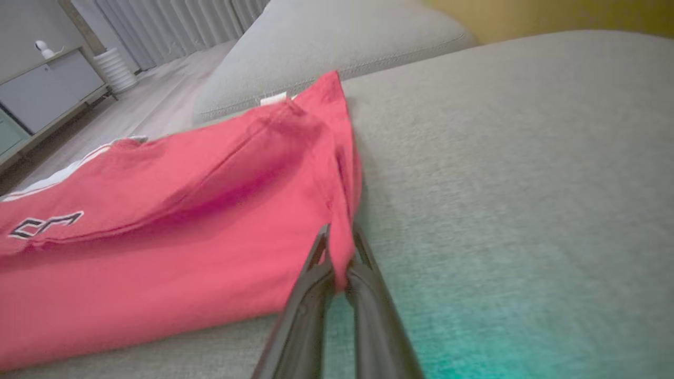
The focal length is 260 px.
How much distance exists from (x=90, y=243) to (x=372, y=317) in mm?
186

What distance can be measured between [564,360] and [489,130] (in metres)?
0.123

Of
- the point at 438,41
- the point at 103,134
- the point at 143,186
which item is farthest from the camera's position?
the point at 103,134

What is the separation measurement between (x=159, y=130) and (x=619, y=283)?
1.810 meters

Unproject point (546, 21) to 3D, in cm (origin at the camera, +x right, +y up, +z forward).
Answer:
(29.6, 26.9, 35.1)

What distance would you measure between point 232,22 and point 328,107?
139.73 inches

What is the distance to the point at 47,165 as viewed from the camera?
5.172 feet

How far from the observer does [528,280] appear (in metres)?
0.093

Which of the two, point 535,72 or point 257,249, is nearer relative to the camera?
point 257,249

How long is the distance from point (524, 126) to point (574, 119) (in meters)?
0.029

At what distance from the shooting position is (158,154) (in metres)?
0.234

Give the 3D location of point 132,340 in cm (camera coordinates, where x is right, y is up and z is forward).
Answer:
(-8.8, -5.6, 10.8)

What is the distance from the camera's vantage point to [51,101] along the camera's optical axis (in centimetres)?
174.2

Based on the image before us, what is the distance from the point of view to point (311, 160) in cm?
14.7

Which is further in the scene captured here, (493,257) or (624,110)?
(624,110)

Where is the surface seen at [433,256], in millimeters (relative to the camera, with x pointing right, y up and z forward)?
(40, -19, 107)

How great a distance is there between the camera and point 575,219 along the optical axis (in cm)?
10.4

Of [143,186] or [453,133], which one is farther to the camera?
[143,186]

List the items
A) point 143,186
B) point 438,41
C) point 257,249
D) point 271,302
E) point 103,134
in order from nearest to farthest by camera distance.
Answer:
point 271,302
point 257,249
point 143,186
point 438,41
point 103,134

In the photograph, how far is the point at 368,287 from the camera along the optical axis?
71 millimetres

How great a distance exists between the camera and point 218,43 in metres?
2.989

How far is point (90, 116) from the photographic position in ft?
7.184

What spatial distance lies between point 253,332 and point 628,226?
0.156 metres
